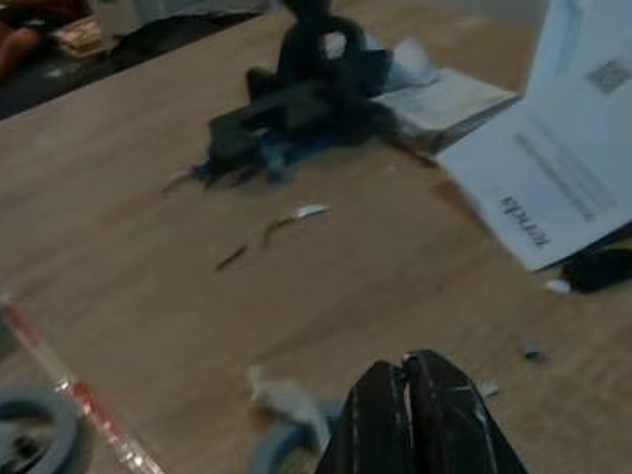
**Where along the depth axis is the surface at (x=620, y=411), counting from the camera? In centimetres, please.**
26.4 cm.

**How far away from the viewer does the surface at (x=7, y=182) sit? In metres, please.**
0.511 m.

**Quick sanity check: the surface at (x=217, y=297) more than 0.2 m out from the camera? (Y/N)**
Y.

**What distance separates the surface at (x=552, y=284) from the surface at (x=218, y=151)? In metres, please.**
0.216 m.

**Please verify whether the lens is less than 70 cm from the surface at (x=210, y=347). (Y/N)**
Y.

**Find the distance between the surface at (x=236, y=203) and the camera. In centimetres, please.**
43.5 cm.

